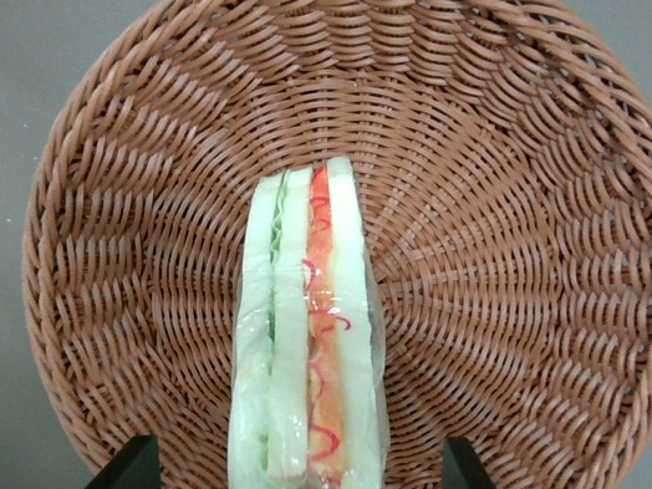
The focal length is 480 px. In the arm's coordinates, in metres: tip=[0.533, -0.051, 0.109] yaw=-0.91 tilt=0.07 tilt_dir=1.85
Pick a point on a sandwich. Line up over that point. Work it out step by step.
Sandwich: pixel (306, 360)
Going straight down, the gripper lands at: (304, 444)
Offset right in the image ~ 0.000 m
Offset up in the image ~ 0.028 m
Image right, in the arm's axes = (cos(yaw), sin(yaw)) = (cos(-0.91), sin(-0.91)) = (0.614, -0.790)
Image up, in the arm's axes = (-sin(yaw), cos(yaw)) = (0.790, 0.614)
Move = offset right * image right + offset up * image up = 0.000 * (0.614, -0.790) + 0.028 * (0.790, 0.614) = (0.022, 0.017) m
Goal = tip + move = (0.533, -0.051) + (0.022, 0.017) = (0.555, -0.034) m
Length of the move = sqrt(0.022**2 + 0.017**2) = 0.028 m
Lined up to begin with (within 0.02 m)? 0.028 >= 0.02, so no
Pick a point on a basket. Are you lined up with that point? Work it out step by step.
Basket: pixel (536, 186)
Going straight down, the gripper lands at: (304, 444)
Offset right in the image ~ 0.105 m
Offset up in the image ~ 0.091 m
Image right, in the arm's axes = (cos(yaw), sin(yaw)) = (cos(-0.91), sin(-0.91)) = (0.614, -0.790)
Image up, in the arm's axes = (-sin(yaw), cos(yaw)) = (0.790, 0.614)
Move = offset right * image right + offset up * image up = 0.105 * (0.614, -0.790) + 0.091 * (0.790, 0.614) = (0.136, -0.027) m
Goal = tip + move = (0.533, -0.051) + (0.136, -0.027) = (0.669, -0.078) m
Length of the move = sqrt(0.136**2 + (-0.027)**2) = 0.139 m
Lined up (within 0.02 m)? 0.139 >= 0.02, so no
